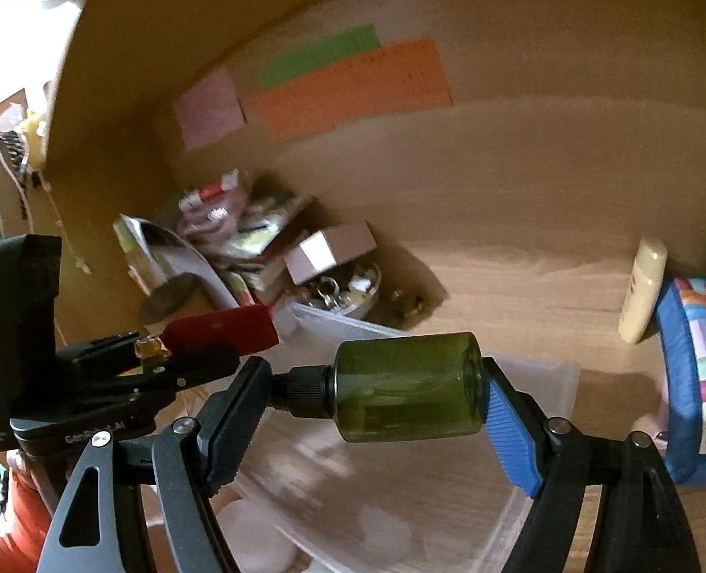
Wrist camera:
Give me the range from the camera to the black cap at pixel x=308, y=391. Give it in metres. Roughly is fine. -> It's 0.11 metres away.
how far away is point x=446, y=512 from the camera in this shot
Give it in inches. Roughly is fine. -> 7 inches or so.
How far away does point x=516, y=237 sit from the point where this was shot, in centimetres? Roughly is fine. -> 26 centimetres, roughly.
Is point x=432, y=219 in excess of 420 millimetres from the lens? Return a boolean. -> false
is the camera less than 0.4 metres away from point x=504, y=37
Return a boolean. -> true
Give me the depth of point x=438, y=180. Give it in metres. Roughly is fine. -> 0.27 metres from the camera.
